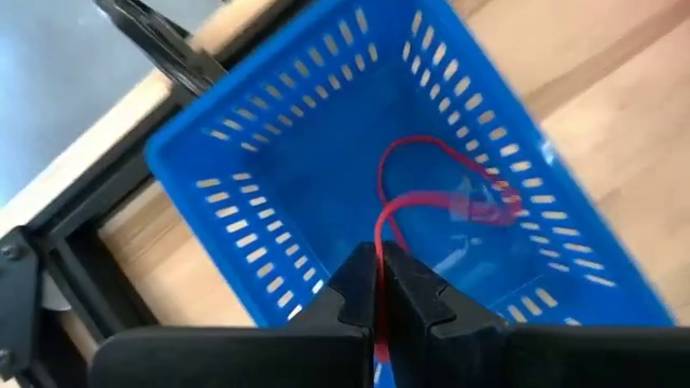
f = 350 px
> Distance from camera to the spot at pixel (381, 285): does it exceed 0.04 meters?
yes
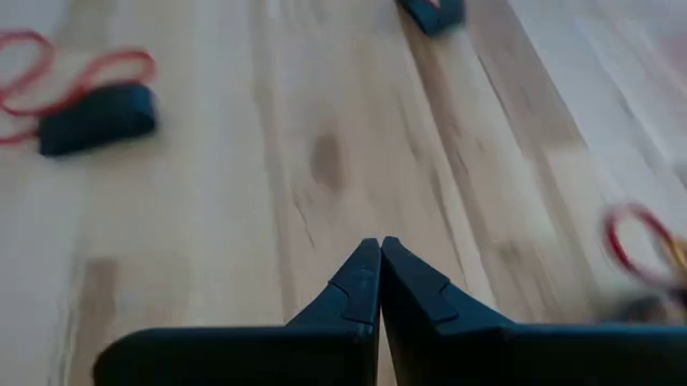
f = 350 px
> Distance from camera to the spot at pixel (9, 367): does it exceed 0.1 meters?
yes
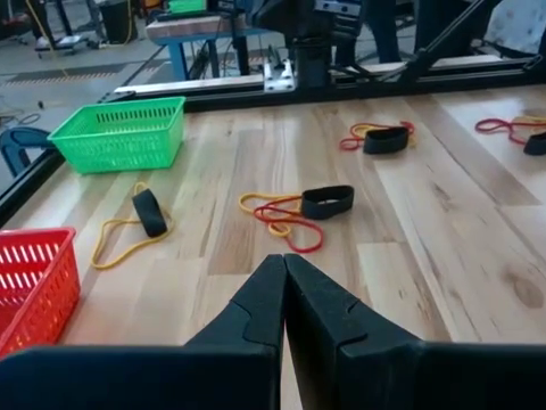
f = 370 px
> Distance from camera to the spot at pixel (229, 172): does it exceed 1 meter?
no
